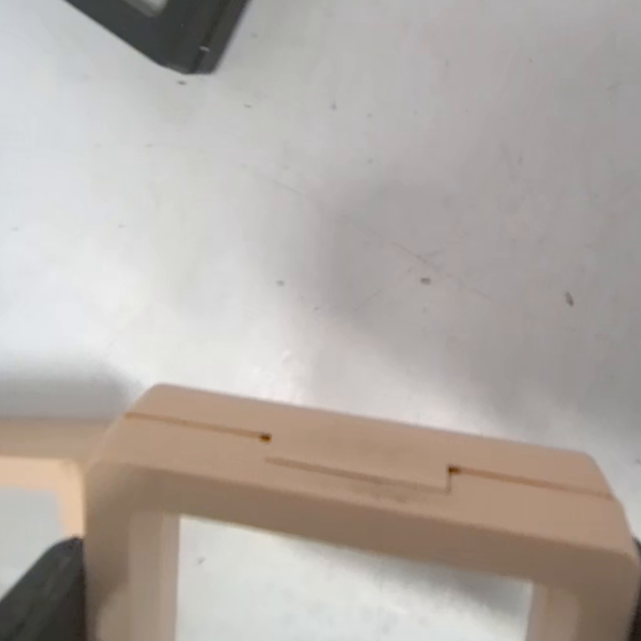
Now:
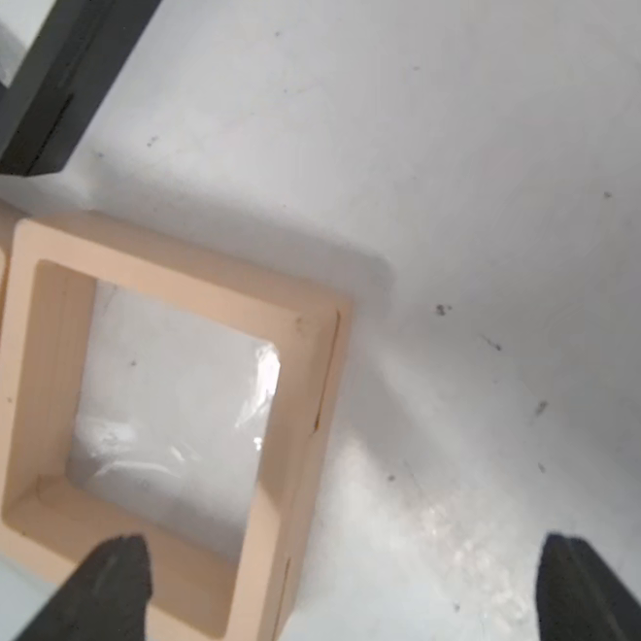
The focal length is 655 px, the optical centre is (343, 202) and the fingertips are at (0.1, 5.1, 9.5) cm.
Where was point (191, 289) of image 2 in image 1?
out of view
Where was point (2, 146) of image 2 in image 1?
out of view
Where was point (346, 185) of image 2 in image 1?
[99, 333]
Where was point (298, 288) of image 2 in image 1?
[77, 433]
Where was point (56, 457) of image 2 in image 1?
out of view
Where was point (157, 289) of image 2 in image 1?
out of view
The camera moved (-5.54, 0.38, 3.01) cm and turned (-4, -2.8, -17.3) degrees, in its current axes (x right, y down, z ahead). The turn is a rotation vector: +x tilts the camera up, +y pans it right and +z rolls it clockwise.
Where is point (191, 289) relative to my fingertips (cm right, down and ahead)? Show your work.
In image 1: out of view, so can't triangulate
Depth ≈ 12.2 cm
Right of the camera = (x - centre x) · depth / focal length = (191 - 343) · 12.2 / 655 = -2.8 cm
Down from the camera = (y - centre y) · depth / focal length = (289 - 202) · 12.2 / 655 = 1.6 cm
Offset = (right, down, depth) - fingertips = (-2.8, 1.6, 12.2) - (0.1, 5.1, 9.5) = (-2.9, -3.5, 2.7) cm
Between the fingers? no
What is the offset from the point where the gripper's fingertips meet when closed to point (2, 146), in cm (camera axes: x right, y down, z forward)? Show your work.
In image 1: out of view, so can't triangulate
Depth ≈ 13.4 cm
Right of the camera = (x - centre x) · depth / focal length = (2 - 343) · 13.4 / 655 = -7.0 cm
Down from the camera = (y - centre y) · depth / focal length = (146 - 202) · 13.4 / 655 = -1.1 cm
Offset = (right, down, depth) - fingertips = (-7.0, -1.1, 13.4) - (0.1, 5.1, 9.5) = (-7.1, -6.2, 3.9) cm
Between the fingers? no
